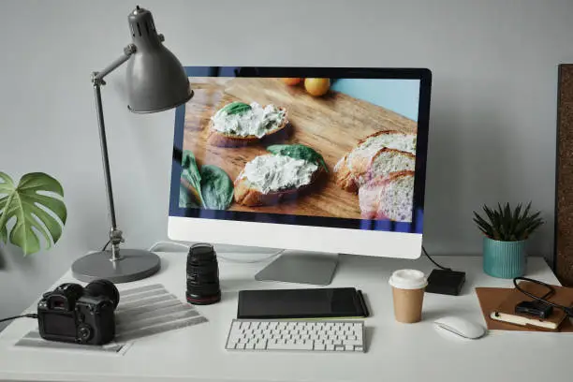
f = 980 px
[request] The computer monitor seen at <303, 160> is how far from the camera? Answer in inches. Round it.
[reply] 91 in.
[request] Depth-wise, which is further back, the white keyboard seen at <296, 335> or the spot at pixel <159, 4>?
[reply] The spot at pixel <159, 4>.
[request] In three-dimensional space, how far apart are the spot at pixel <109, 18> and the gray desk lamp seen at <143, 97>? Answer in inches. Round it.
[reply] 21 in.
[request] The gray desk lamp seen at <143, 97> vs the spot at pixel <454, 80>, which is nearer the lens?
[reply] The gray desk lamp seen at <143, 97>.
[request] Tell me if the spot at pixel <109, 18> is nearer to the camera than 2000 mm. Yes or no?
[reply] No.
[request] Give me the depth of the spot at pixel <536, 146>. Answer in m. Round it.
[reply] 2.51 m.
